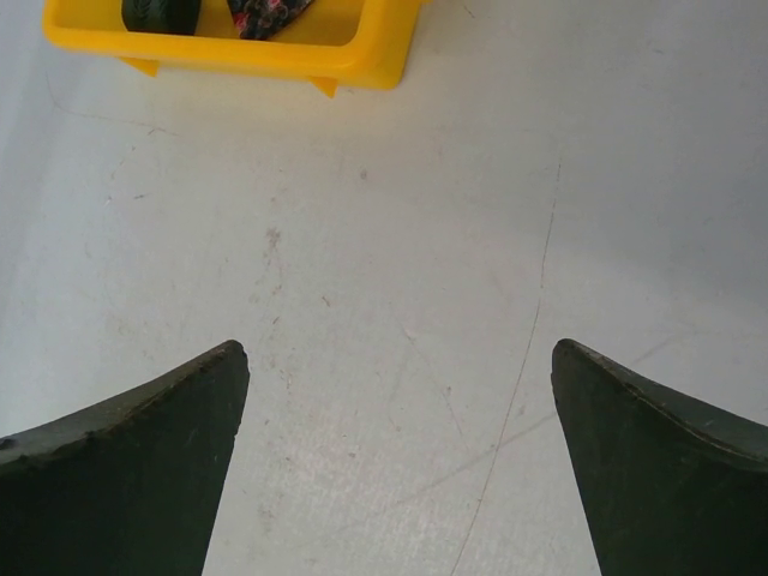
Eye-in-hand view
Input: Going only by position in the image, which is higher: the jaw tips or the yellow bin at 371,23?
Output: the yellow bin at 371,23
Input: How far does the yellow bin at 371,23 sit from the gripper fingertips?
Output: approx 17 cm
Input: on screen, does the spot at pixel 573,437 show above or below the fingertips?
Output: below
